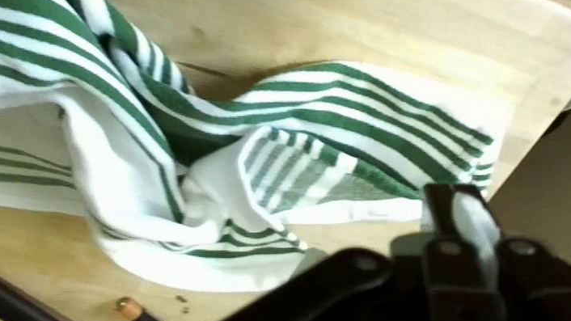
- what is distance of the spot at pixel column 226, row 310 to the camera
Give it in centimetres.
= 52.3
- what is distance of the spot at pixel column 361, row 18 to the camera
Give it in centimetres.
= 34.7
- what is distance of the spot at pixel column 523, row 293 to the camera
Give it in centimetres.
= 10.9
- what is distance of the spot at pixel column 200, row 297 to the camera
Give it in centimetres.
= 51.2
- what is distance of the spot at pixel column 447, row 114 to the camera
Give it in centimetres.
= 36.6
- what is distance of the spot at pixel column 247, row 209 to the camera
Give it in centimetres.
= 37.0
